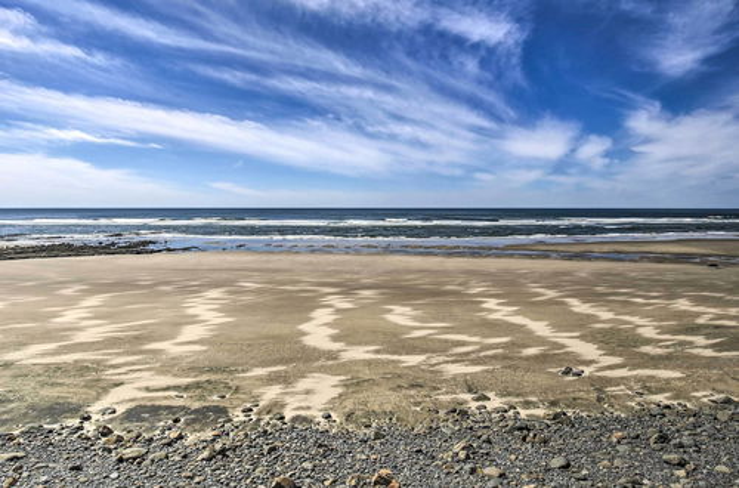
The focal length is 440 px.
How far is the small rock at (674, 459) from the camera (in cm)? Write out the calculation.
Opposite edges: (661, 457), (687, 462)
Real span ≈ 26.1 cm
Span in the image = √((687 - 661)² + (462 - 457)²) = 26 px
Distance = focal length × real span / span in the image = 440 × 26.1 / 26 = 441.7 cm
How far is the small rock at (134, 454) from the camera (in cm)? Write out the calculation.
Opposite edges: (118, 455), (147, 452)
Real span ≈ 31.5 cm
Span in the image = √((147 - 118)² + (455 - 452)²) = 29 px
Distance = focal length × real span / span in the image = 440 × 31.5 / 29 = 477.9 cm
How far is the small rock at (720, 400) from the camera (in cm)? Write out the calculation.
Opposite edges: (708, 401), (737, 401)
Real span ≈ 38.5 cm
Span in the image = 737 - 708 = 29 px
Distance = focal length × real span / span in the image = 440 × 38.5 / 29 = 584.1 cm
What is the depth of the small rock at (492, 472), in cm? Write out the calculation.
Opposite edges: (482, 470), (504, 472)
Real span ≈ 21.6 cm
Span in the image = √((504 - 482)² + (472 - 470)²) = 22 px
Distance = focal length × real span / span in the image = 440 × 21.6 / 22 = 432.0 cm
